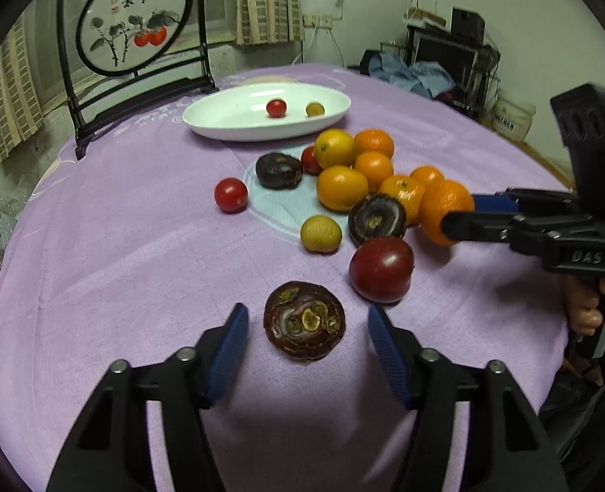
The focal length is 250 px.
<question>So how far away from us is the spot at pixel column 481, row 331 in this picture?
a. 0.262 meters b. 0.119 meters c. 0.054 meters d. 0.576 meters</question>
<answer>b</answer>
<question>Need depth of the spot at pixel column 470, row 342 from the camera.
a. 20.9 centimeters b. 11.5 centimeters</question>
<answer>b</answer>
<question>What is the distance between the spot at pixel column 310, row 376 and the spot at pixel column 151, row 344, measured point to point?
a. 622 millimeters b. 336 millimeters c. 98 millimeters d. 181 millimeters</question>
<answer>c</answer>
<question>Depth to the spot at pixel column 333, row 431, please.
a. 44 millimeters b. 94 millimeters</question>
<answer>b</answer>
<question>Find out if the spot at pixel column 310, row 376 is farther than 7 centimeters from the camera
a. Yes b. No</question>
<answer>a</answer>
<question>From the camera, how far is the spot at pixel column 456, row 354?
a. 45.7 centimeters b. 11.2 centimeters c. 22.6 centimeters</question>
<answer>b</answer>
